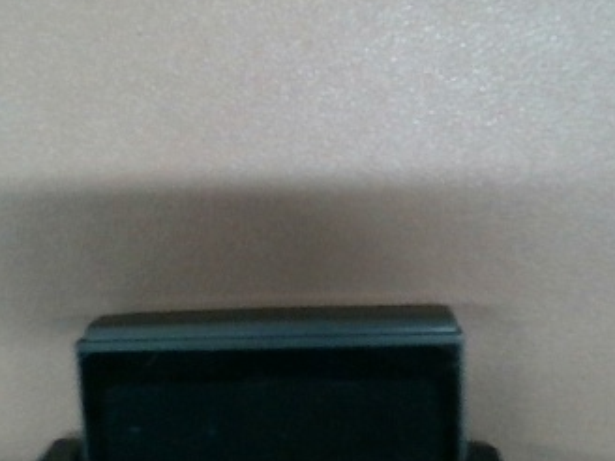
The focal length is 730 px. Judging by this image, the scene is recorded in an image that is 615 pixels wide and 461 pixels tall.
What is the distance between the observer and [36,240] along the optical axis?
15.3 cm

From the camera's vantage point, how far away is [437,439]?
5.30 inches

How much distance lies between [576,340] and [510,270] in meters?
0.020

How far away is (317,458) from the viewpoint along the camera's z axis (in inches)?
5.36

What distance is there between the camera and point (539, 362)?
0.487 ft

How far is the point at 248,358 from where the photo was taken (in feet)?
0.441

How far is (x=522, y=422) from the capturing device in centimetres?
15.0

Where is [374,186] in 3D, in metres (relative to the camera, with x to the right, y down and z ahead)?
(0.014, -0.009, 0.147)

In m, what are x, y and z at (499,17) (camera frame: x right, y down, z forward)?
(0.038, -0.042, 0.142)

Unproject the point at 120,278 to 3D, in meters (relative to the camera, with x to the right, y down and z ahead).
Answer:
(-0.039, 0.010, 0.152)

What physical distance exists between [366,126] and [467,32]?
27mm

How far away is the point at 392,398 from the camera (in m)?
0.134

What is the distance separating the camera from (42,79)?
0.149 m

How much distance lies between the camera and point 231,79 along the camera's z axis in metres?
0.146

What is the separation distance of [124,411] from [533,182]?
9.1 centimetres

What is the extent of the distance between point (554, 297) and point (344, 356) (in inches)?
1.83

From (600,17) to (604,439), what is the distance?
0.282ft

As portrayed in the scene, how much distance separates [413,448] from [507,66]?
76mm
